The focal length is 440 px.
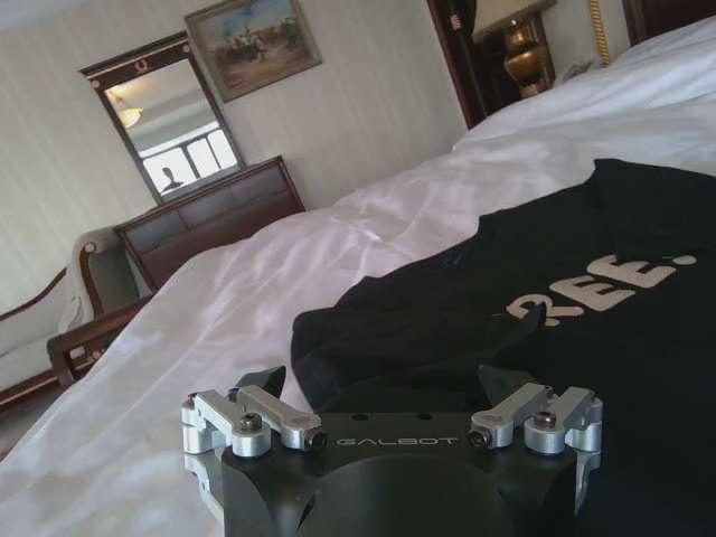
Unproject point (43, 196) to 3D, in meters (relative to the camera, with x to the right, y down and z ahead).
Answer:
(-2.215, -0.547, 3.056)

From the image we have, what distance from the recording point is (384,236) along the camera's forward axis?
0.716 meters

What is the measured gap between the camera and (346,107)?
344.3 centimetres

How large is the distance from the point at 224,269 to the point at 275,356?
67.5 cm

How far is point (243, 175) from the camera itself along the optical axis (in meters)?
2.891

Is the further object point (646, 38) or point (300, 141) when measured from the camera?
point (300, 141)

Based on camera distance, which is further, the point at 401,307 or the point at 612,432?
the point at 401,307

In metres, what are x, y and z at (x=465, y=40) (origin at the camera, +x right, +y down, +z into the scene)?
(0.813, -1.797, 3.369)

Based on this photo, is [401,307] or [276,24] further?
[276,24]

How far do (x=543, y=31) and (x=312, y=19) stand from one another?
5.522 ft

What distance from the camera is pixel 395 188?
1114mm

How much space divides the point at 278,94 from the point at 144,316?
9.458 ft

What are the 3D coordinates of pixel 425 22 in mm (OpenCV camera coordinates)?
(518, -1989, 3464)

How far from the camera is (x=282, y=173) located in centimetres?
295.1

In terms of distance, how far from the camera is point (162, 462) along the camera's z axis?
0.310 metres

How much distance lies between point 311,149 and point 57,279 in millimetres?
2064

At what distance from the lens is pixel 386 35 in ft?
11.191

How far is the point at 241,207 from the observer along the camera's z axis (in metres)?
2.926

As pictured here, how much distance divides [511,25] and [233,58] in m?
1.934

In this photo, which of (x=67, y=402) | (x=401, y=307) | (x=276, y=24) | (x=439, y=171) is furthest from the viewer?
(x=276, y=24)

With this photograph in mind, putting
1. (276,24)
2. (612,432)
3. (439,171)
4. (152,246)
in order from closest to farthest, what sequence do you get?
1. (612,432)
2. (439,171)
3. (152,246)
4. (276,24)

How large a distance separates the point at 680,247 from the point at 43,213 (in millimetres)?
3716

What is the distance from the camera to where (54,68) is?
9.617ft
